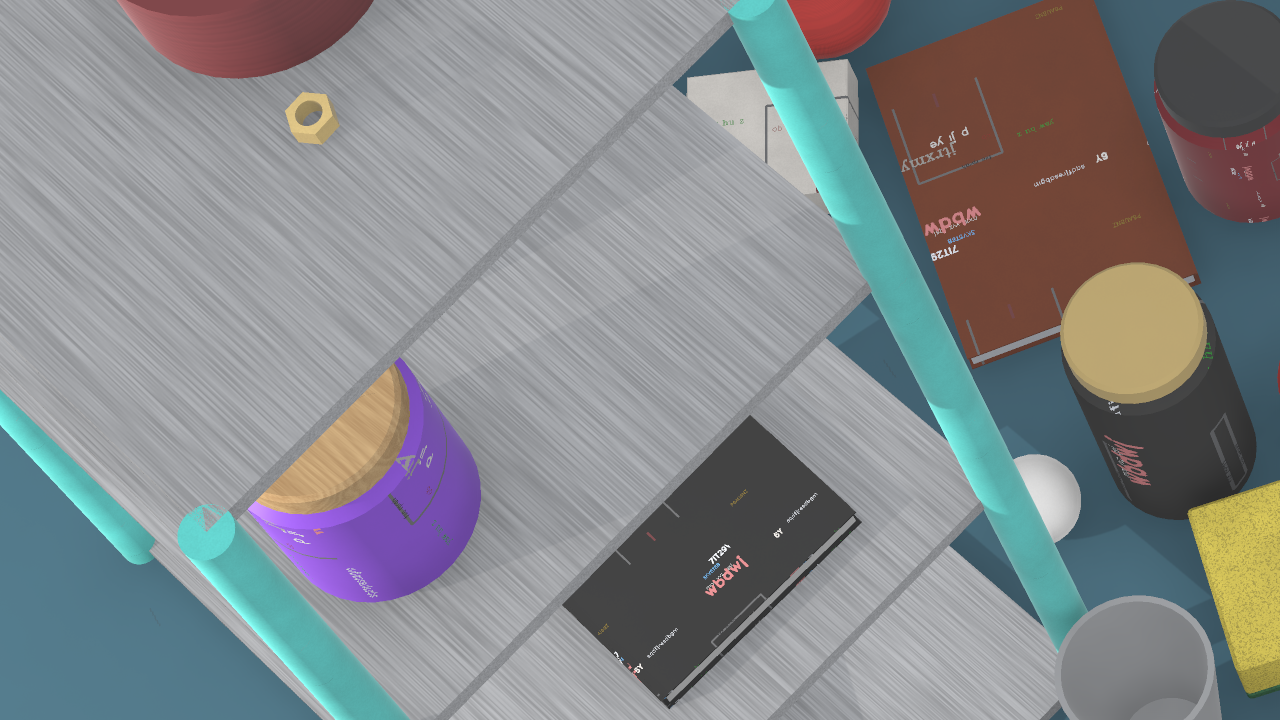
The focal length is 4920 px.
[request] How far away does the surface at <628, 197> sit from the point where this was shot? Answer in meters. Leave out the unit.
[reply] 1.98
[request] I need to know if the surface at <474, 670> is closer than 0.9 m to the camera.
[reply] No
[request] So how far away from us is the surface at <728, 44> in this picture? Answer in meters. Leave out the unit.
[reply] 2.53
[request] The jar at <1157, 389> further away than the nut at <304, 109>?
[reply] Yes
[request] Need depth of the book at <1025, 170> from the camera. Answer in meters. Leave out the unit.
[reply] 2.44
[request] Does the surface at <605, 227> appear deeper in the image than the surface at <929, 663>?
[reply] No
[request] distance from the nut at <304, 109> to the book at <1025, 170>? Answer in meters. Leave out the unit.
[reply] 0.75
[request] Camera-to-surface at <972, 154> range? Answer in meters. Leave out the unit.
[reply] 2.46
